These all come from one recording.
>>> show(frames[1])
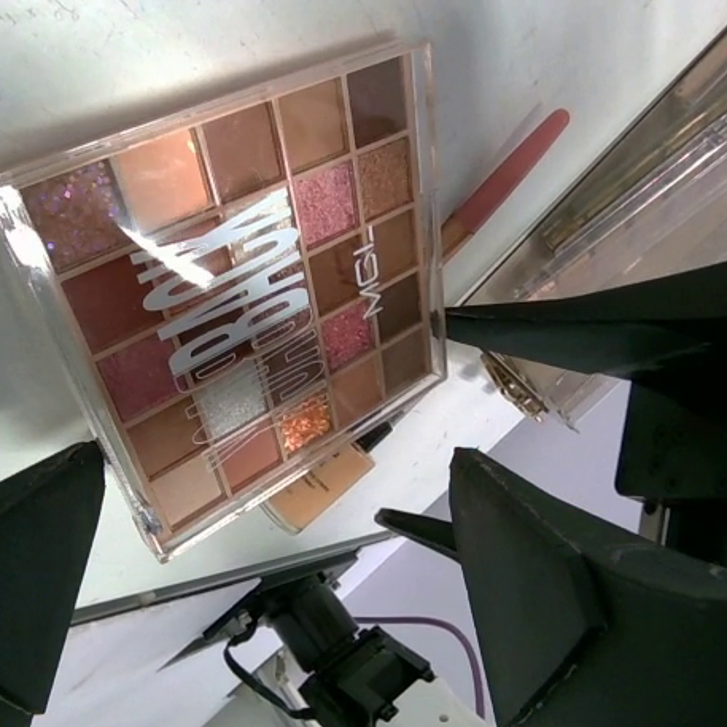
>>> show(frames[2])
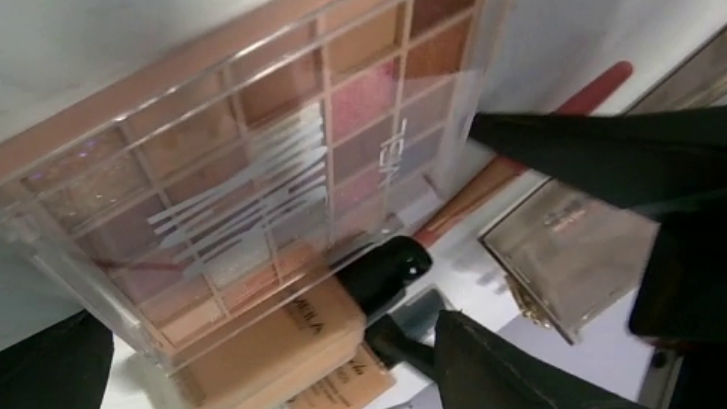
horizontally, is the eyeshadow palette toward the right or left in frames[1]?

Left

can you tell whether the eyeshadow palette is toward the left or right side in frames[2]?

Left

